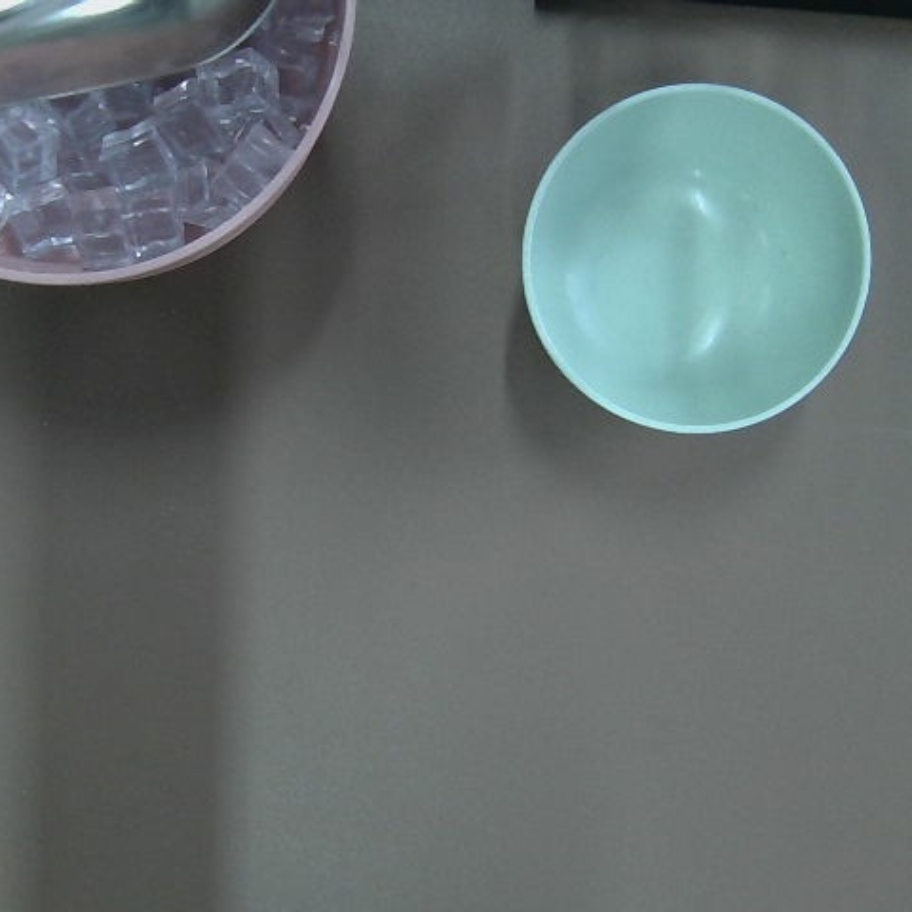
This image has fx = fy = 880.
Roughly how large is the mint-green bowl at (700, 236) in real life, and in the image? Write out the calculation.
True size ≈ 13.6 cm
Edge pixels: (696, 84), (696, 432)
Size in pixels = 432 - 84 = 348 px
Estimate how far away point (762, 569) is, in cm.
39.9
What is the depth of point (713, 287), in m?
0.391
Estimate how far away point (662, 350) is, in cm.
39.2
